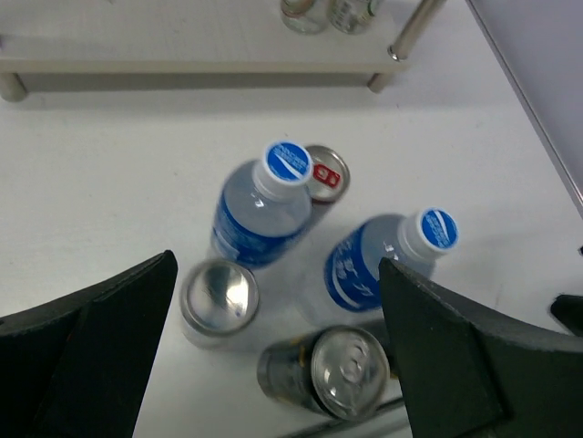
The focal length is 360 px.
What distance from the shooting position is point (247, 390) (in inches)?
13.20

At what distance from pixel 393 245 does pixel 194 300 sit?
130 mm

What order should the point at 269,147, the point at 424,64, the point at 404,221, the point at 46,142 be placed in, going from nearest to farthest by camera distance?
the point at 269,147 → the point at 404,221 → the point at 46,142 → the point at 424,64

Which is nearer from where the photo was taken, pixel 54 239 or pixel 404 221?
pixel 404 221

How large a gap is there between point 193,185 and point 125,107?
0.125 m

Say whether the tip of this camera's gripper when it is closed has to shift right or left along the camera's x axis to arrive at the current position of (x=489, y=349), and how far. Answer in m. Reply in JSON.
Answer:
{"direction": "right", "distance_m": 0.044}

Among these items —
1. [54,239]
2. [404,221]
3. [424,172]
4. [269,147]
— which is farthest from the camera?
[424,172]

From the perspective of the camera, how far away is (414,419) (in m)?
0.106

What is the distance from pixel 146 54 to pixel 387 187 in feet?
1.066

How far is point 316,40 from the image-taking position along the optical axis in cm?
44.8

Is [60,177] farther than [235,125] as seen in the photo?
No

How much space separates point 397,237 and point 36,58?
36.4cm

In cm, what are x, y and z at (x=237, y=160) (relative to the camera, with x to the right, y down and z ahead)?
(-6.3, -7.3, 42.4)

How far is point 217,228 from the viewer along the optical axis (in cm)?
25.9

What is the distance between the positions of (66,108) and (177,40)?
144 millimetres

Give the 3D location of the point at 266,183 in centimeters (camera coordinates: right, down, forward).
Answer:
(-1.3, -2.1, 20.0)

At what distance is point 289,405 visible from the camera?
1.117ft

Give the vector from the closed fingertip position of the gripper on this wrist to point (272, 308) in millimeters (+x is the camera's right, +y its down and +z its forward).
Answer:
(-12, 73, 221)

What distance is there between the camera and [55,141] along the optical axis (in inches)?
14.63

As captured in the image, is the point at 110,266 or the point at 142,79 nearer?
the point at 110,266

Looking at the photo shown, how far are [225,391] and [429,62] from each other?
0.587 m

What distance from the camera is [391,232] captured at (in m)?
0.230

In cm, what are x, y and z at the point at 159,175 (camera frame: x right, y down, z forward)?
(-14.3, -5.0, 39.0)

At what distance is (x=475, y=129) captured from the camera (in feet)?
1.863

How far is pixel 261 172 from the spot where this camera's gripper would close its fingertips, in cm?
6.7

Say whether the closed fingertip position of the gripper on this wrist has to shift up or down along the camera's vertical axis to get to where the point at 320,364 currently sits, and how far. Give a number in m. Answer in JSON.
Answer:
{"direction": "down", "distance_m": 0.071}

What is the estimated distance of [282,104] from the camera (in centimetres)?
47.6
